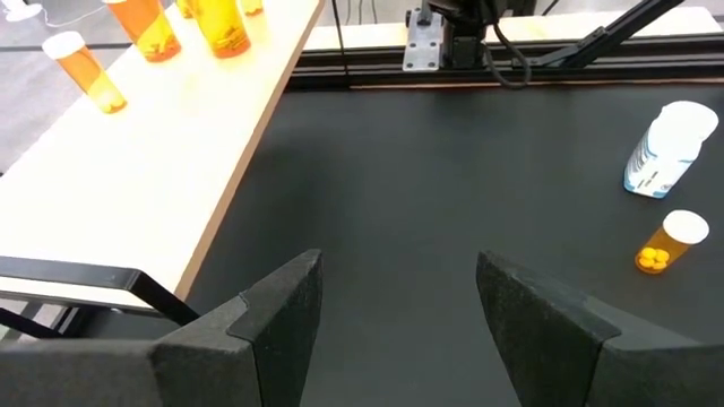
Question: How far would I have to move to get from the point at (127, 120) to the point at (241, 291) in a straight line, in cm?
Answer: 18.3 centimeters.

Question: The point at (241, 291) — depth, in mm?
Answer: 362 millimeters.

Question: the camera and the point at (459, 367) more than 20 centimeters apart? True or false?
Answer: True.

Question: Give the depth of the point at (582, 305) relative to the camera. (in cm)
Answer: 6.9 centimeters.

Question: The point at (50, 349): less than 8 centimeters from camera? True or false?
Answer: True.

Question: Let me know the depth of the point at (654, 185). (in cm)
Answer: 34.7 centimeters.

